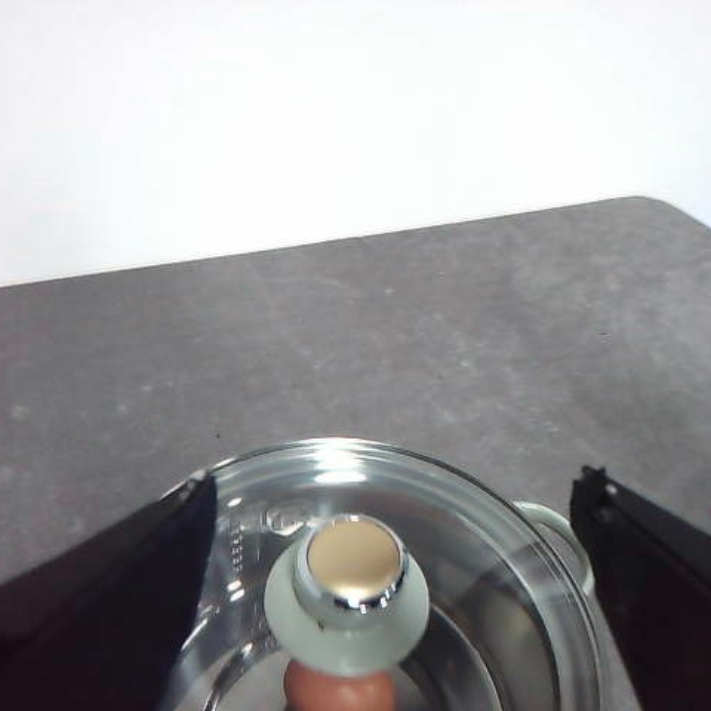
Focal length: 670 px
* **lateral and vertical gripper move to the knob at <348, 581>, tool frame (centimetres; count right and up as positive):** -1.8, -10.0
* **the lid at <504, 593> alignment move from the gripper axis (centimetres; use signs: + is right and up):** +5.8, -17.4
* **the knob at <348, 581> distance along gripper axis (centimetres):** 9.8
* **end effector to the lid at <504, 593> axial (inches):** 7.1
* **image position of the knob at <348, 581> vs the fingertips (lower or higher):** lower
